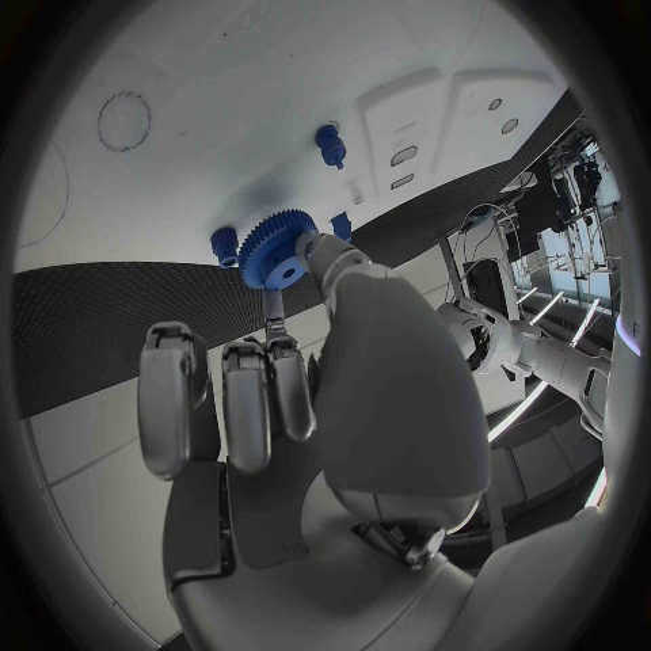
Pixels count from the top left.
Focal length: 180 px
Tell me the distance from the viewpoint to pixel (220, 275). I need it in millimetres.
207 millimetres
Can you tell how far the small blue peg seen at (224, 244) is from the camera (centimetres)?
12.7 centimetres
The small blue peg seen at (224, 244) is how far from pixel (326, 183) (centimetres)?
9.0 centimetres
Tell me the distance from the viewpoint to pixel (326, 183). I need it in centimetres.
13.2 centimetres
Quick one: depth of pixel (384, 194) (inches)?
6.9 inches
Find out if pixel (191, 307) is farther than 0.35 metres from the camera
No
